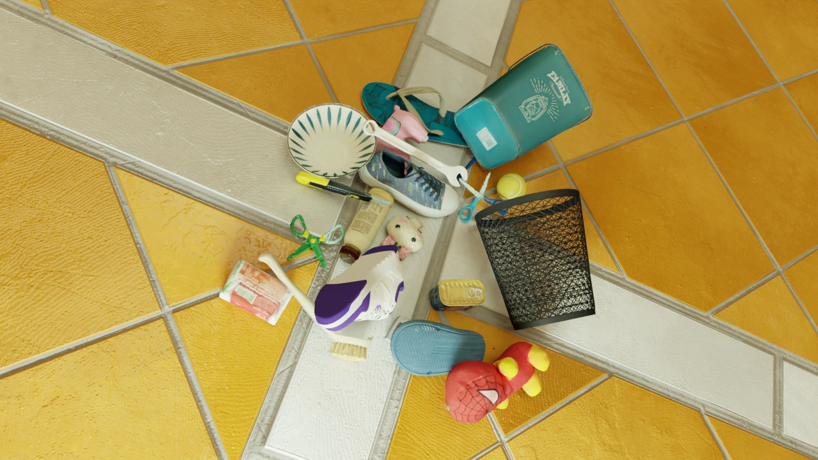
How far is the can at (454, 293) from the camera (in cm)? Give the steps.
Opposite edges: (429, 295), (485, 294)
Real size across the line of sight ≈ 11.1 cm
Size in pixels = √((485 - 429)² + (295 - 294)²) = 56 px
Focal length ≈ 590 px
Depth = focal length × real size / size in pixels = 590 × 11.1 / 56 = 116.9 cm
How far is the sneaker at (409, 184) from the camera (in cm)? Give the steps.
Opposite edges: (369, 161), (456, 211)
Real size across the line of sight ≈ 20.8 cm
Size in pixels = √((456 - 369)² + (211 - 161)²) = 100 px
Depth = focal length × real size / size in pixels = 590 × 20.8 / 100 = 122.7 cm
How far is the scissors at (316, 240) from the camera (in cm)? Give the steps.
Opposite edges: (289, 224), (343, 237)
Real size across the line of sight ≈ 10.7 cm
Size in pixels = √((343 - 289)² + (237 - 224)²) = 56 px
Depth = focal length × real size / size in pixels = 590 × 10.7 / 56 = 112.7 cm
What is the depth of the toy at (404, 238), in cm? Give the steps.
Opposite edges: (402, 215), (402, 260)
Real size across the line of sight ≈ 9.1 cm
Size in pixels = 260 - 215 = 45 px
Depth = focal length × real size / size in pixels = 590 × 9.1 / 45 = 119.3 cm
